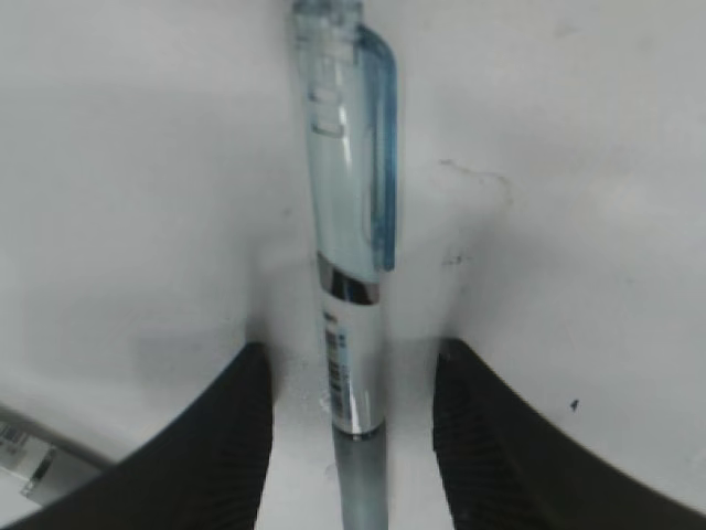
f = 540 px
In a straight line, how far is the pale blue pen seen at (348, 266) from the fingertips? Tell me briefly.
Measured from the fingertips, the pale blue pen seen at (348, 266) is 1.2 in away.
